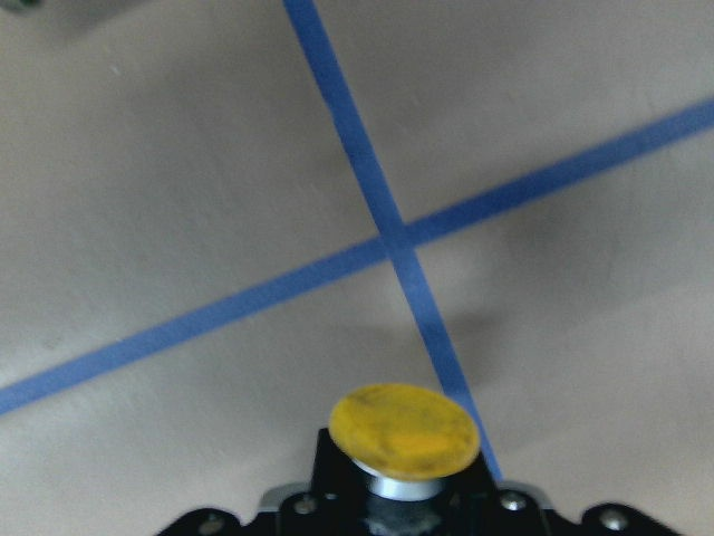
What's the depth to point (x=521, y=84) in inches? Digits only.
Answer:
7.4
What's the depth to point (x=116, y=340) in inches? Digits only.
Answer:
8.2
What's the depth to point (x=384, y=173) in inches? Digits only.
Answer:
7.7
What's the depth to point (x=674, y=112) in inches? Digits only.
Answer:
7.5
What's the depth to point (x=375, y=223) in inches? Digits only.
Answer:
7.8
